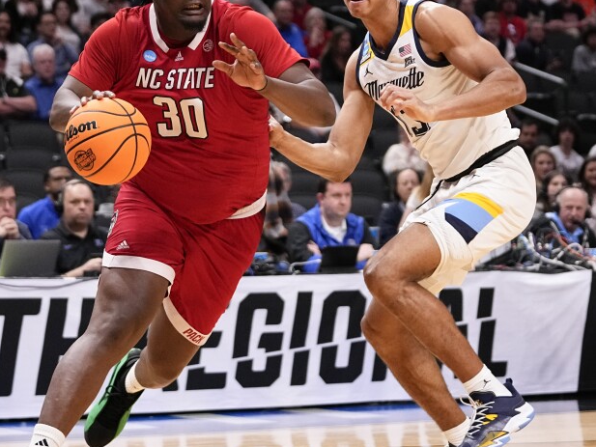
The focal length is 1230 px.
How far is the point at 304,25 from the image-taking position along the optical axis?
14.2 m

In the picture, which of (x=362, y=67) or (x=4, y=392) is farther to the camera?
(x=4, y=392)

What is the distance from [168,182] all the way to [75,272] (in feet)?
10.9

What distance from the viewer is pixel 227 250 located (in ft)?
16.5

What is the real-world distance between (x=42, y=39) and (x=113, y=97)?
8.14 meters

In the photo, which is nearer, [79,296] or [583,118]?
[79,296]

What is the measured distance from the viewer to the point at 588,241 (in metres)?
9.80

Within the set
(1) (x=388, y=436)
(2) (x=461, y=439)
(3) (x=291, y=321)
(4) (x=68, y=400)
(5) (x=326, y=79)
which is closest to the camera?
(4) (x=68, y=400)

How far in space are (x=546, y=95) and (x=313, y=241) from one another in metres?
6.74

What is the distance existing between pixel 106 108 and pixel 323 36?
9.86 meters

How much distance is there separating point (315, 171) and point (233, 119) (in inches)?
17.4

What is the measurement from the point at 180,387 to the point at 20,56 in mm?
5350

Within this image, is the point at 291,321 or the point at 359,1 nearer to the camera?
the point at 359,1

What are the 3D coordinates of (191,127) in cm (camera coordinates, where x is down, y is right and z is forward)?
(-37, -42, 481)

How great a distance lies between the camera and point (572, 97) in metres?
15.0

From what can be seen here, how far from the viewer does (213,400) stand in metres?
7.95

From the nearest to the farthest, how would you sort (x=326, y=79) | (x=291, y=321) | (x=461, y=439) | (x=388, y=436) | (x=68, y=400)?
(x=68, y=400), (x=461, y=439), (x=388, y=436), (x=291, y=321), (x=326, y=79)

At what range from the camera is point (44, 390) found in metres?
7.51

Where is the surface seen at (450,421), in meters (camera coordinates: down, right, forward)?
(0.82, 0.63, 5.12)

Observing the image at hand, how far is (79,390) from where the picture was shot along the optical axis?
432 cm

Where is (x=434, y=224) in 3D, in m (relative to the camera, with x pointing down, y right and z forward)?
(0.00, 0.55, 4.95)

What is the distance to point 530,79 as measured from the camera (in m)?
15.4

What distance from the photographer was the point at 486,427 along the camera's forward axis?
5.00m
